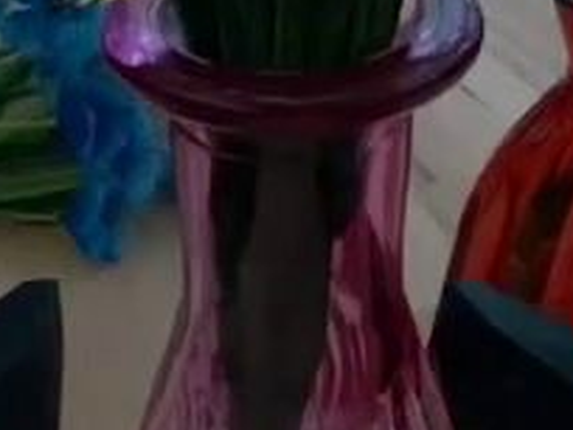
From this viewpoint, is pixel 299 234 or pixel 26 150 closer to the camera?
pixel 299 234

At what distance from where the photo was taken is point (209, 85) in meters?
0.09

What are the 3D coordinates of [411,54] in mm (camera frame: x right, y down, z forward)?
(12, -16, 92)

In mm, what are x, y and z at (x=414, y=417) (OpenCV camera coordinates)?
(15, 25, 118)

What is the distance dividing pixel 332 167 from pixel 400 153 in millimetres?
10

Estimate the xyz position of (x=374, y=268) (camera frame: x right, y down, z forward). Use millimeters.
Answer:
(10, 6, 105)

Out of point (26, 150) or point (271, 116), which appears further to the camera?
point (26, 150)

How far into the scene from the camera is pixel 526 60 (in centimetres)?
36.4

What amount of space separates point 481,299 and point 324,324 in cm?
1.7

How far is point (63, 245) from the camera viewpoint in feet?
0.91

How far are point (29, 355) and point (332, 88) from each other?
0.04 m

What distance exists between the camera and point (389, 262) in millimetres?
107

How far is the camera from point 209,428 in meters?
0.11

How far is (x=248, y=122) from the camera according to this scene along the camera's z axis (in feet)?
0.29

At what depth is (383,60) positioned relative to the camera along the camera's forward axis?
91mm

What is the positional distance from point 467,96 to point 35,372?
0.28 meters

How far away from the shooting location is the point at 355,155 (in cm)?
9.4

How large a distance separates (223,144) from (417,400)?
0.149ft

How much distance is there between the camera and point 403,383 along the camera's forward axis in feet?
0.38

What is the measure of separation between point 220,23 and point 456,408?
5.0cm
